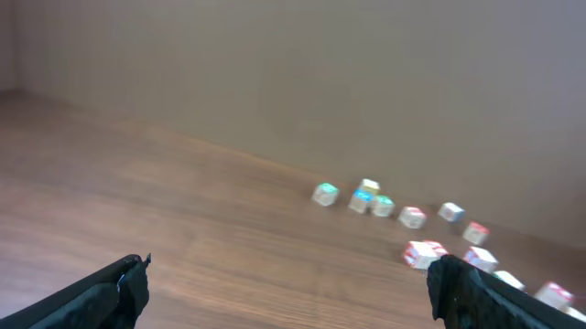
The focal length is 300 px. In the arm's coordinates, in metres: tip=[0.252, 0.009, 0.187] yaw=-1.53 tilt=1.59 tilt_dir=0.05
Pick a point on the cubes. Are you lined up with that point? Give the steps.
Cubes: pixel (421, 253)
Going straight down, the gripper lands: below the picture
Offset right in the picture ≈ 0.255 m
Offset up in the picture ≈ 0.275 m
Picture right, in the arm's axes = (cos(yaw), sin(yaw)) = (cos(-1.53), sin(-1.53)) = (0.041, -0.999)
Picture up, in the arm's axes = (-sin(yaw), cos(yaw)) = (0.999, 0.041)
Move = offset right × picture right + offset up × picture up = 0.255 × (0.041, -0.999) + 0.275 × (0.999, 0.041) = (0.285, -0.243) m
Target = tip + move = (0.252, 0.009) + (0.285, -0.243) = (0.537, -0.234) m
Distance to move = √(0.285² + (-0.243)²) = 0.375 m
Lined up (within 0.02 m)? 0.375 ≥ 0.02, so no
